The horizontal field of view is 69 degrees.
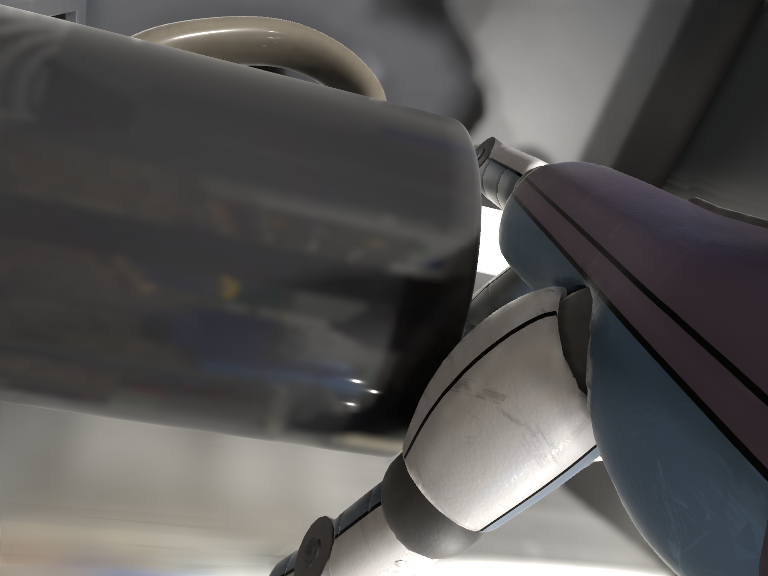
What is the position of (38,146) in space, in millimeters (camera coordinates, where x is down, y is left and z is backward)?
(-21, 51, -82)

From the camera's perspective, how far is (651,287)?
2.57 inches

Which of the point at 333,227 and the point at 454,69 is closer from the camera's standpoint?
the point at 333,227

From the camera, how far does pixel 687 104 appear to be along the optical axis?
0.646 ft

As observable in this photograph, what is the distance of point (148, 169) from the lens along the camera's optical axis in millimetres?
85

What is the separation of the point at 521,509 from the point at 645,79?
16.5 cm

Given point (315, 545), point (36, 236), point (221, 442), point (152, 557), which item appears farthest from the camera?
point (221, 442)

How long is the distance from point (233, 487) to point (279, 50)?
0.12 m

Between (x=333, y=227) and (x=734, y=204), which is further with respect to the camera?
(x=734, y=204)

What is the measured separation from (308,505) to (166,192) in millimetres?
107

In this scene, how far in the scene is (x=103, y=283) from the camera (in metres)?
0.08

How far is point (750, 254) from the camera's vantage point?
0.198ft

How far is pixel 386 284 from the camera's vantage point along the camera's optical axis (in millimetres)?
92

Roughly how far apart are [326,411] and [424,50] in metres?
0.13

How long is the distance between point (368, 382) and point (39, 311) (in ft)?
0.17

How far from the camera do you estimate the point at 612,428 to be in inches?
2.57

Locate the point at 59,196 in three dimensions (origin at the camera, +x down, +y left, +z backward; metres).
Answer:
(-0.013, 0.048, -0.081)

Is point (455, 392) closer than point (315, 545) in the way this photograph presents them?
Yes

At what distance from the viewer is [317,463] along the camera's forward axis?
17.3 cm

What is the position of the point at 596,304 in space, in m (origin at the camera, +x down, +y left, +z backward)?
(0.002, -0.028, -0.072)

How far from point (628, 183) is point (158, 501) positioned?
13.6cm

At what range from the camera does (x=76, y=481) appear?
14.5 cm

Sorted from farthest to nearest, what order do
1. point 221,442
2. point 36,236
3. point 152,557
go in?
point 221,442, point 152,557, point 36,236
